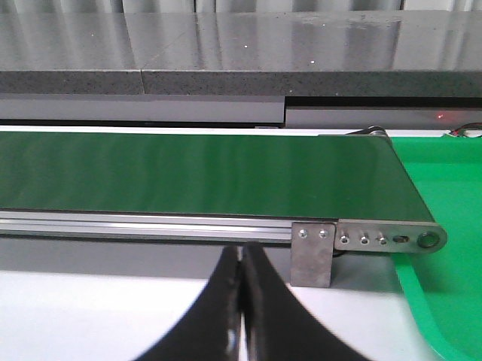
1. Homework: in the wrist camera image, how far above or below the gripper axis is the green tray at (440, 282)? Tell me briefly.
129 mm down relative to the gripper axis.
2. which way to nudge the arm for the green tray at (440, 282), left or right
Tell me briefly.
Hmm, right.
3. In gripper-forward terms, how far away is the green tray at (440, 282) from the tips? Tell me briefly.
Around 168 mm to go.
